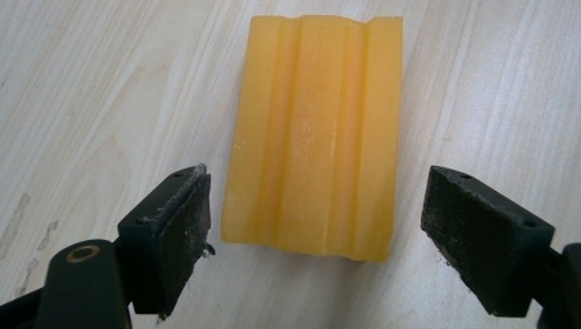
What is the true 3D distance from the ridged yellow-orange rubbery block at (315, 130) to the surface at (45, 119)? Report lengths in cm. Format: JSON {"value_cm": 17.2}
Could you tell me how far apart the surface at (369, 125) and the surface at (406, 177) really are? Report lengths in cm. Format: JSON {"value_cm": 4.1}
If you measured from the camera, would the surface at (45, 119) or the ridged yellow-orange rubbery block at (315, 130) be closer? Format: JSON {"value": "ridged yellow-orange rubbery block at (315, 130)"}
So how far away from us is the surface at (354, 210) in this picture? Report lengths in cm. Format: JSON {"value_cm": 12.0}
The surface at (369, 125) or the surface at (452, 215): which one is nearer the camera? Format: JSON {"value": "surface at (452, 215)"}
